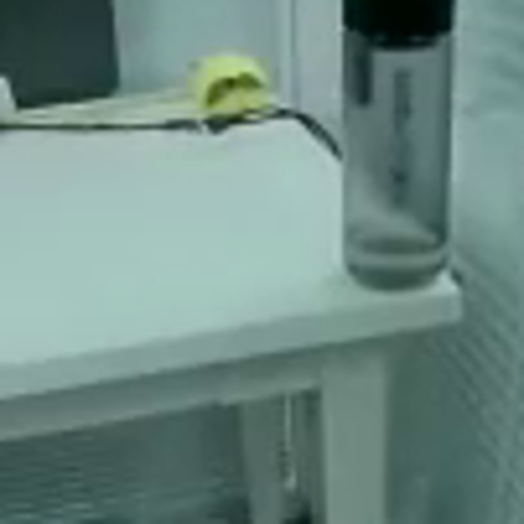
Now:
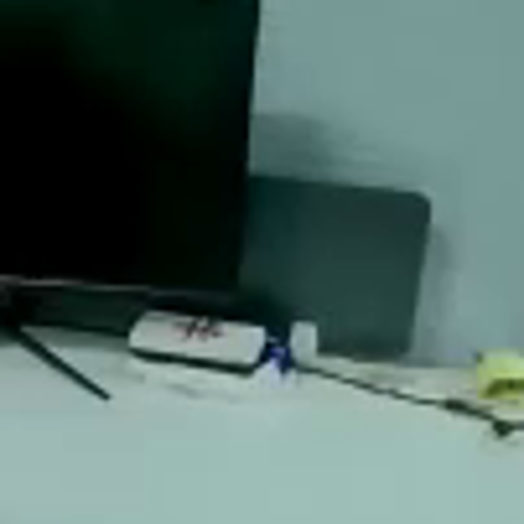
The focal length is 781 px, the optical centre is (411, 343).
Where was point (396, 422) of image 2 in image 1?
[104, 151]
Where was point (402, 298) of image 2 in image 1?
[100, 30]
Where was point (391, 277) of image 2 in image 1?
[83, 9]
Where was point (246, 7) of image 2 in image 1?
out of view
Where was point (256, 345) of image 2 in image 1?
out of view
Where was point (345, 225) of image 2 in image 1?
out of view
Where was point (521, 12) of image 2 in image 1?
out of view
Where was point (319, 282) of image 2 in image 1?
out of view
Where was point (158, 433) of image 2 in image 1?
out of view
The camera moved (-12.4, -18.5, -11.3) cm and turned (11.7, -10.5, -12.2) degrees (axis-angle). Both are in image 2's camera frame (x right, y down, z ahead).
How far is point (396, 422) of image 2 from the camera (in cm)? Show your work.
Same point in image 1: (104, 151)
Lens distortion: too large to triangulate
Depth ≈ 99.3 cm
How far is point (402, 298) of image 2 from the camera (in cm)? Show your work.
Same point in image 1: (100, 30)
Lens distortion: too large to triangulate
Depth ≈ 110.9 cm
